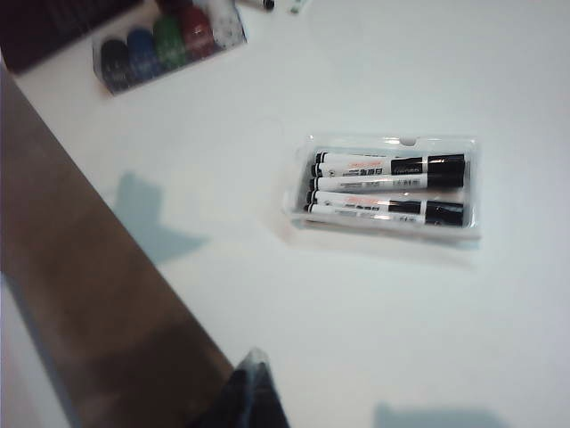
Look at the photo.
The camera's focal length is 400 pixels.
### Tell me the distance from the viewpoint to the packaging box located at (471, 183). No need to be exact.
37 centimetres

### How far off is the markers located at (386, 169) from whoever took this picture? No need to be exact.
39 centimetres

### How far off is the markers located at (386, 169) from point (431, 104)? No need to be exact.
11 centimetres

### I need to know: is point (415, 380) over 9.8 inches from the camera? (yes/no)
yes

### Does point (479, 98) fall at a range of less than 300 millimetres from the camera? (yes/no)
no

